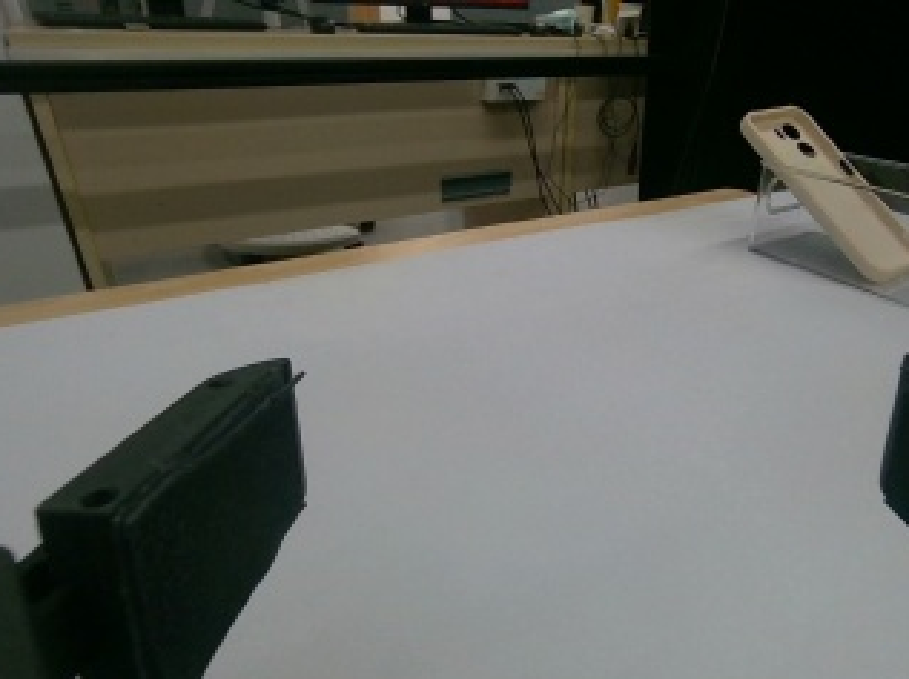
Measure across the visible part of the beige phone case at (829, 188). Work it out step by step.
True span ≈ 17.5 cm
Edges: (762, 110), (904, 275)
Span in pixels = √((904 - 762)² + (275 - 110)²) = 218 px
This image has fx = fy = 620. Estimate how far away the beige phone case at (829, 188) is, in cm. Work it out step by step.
Depth = focal length × true span / span in pixels = 620 × 17.5 / 218 = 49.8 cm
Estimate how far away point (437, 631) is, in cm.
19.0
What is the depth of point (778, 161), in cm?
48.1
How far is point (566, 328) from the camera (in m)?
0.381
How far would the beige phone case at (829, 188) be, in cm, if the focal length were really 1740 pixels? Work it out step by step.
Depth = focal length × true span / span in pixels = 1740 × 17.5 / 218 = 139.7 cm
